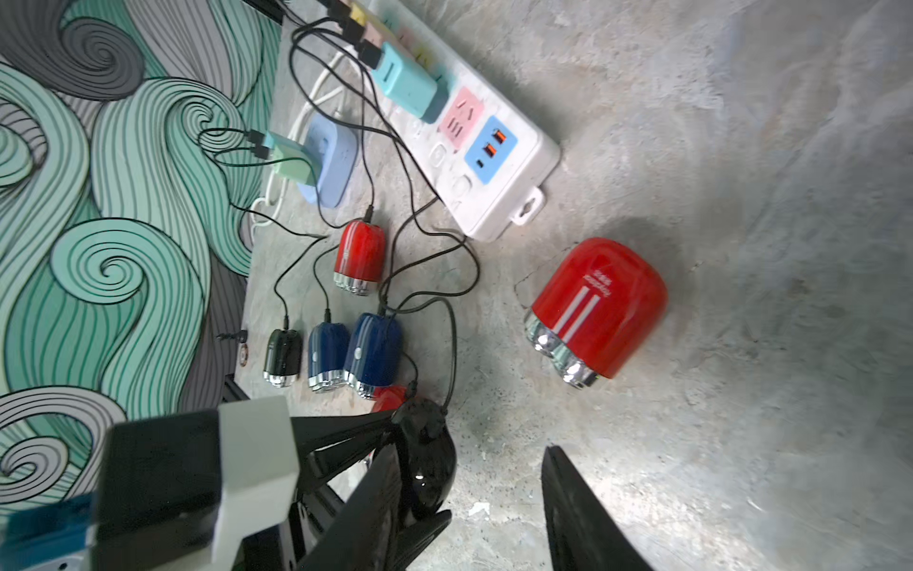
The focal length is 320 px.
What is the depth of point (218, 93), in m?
0.620
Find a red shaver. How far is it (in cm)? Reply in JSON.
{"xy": [600, 306], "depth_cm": 15.9}
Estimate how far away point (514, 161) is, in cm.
20.3
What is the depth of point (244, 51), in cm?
64.6
